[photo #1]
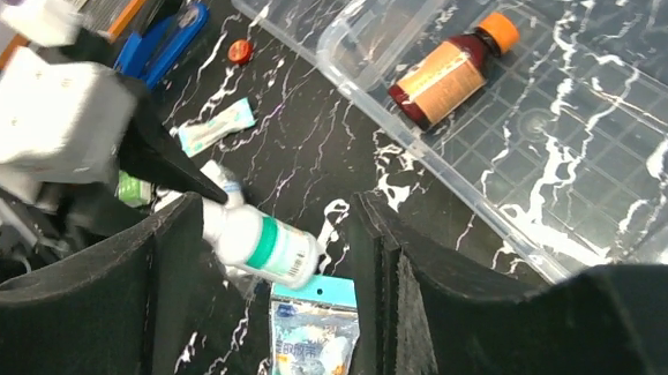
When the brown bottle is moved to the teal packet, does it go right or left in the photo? Left.
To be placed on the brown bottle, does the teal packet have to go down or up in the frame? Up.
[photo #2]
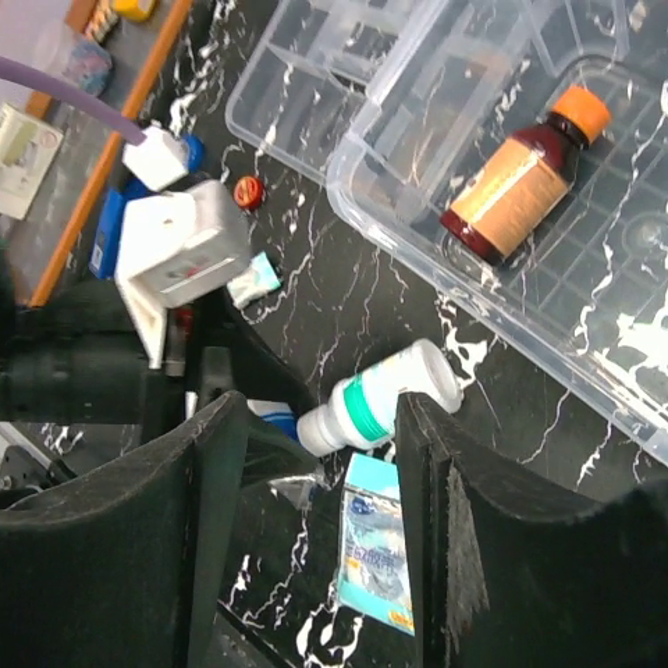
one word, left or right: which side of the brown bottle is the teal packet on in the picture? Left.
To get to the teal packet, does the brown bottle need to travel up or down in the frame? Down.
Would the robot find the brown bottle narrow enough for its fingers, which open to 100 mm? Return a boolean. True
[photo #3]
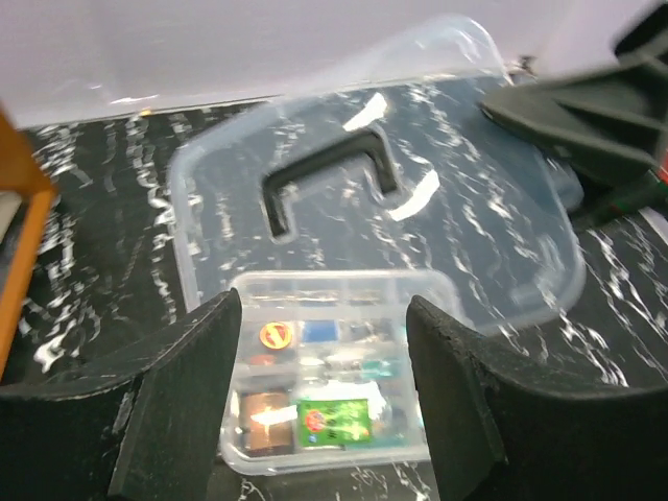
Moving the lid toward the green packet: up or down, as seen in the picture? Down.
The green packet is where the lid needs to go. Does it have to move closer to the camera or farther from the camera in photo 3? Farther.
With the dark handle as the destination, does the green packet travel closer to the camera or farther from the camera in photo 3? Closer.
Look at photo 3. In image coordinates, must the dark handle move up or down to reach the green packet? Down.
